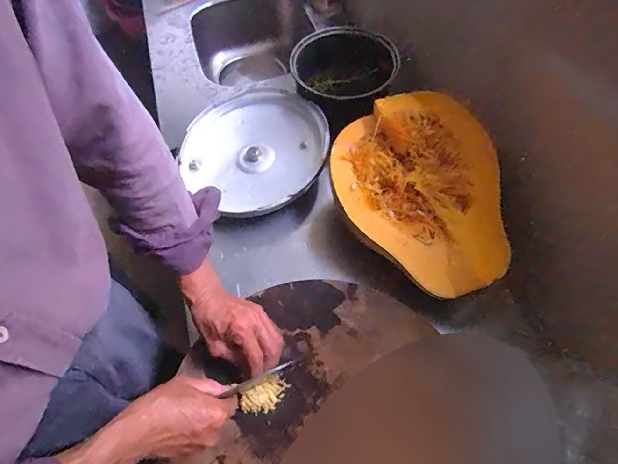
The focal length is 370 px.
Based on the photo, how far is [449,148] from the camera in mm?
550

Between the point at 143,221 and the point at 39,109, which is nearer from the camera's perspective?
the point at 39,109

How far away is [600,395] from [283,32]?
1014 mm

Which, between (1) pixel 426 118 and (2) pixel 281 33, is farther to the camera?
(2) pixel 281 33

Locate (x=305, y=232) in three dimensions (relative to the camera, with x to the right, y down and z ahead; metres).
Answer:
(-0.007, 0.001, 0.625)

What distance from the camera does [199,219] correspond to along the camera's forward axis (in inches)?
17.98

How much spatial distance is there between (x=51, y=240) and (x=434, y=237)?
1.513ft

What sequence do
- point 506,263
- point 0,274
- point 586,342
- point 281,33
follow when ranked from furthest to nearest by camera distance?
1. point 281,33
2. point 506,263
3. point 586,342
4. point 0,274

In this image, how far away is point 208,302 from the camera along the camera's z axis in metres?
0.460

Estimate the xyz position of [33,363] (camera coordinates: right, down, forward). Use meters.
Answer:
(-0.192, 0.092, 0.240)

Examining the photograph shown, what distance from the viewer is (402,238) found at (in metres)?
0.539

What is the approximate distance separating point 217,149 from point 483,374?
57.7 cm

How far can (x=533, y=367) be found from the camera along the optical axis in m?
0.462

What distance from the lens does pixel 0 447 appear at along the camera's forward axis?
0.753ft

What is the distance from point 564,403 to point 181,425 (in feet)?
1.377

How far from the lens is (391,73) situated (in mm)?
686

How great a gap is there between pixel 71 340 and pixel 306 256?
1.252 ft

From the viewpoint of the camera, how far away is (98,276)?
0.324 meters

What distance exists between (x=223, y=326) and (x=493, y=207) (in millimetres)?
389

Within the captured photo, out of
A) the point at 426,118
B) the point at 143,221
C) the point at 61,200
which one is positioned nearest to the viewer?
the point at 61,200

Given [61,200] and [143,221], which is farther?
[143,221]

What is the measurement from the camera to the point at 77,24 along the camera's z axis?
10.18 inches

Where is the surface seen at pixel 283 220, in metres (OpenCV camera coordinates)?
(-0.046, -0.021, 0.640)
